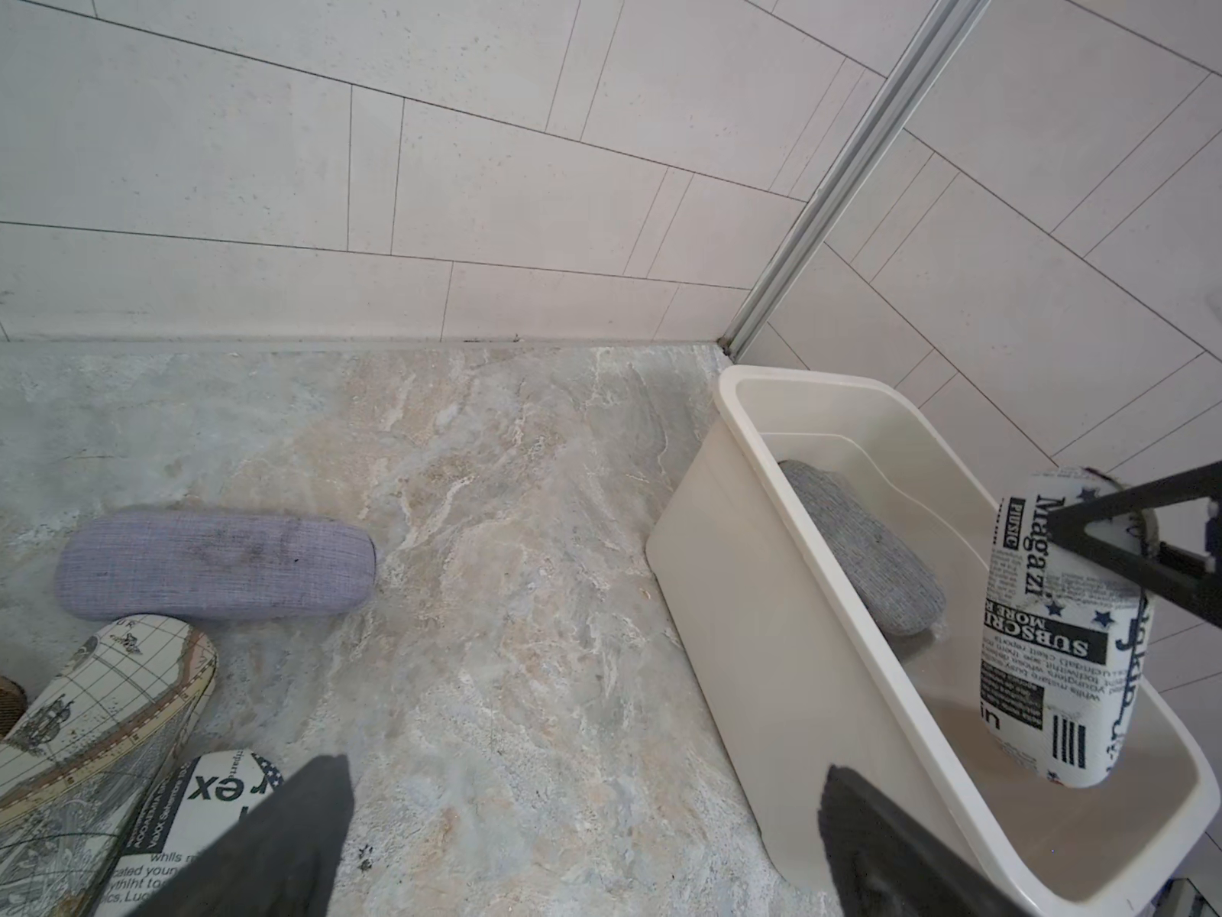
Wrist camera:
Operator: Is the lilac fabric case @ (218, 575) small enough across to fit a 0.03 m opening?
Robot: No.
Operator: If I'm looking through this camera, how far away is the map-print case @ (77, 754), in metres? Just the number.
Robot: 0.225
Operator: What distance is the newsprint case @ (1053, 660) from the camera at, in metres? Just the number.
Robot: 0.276
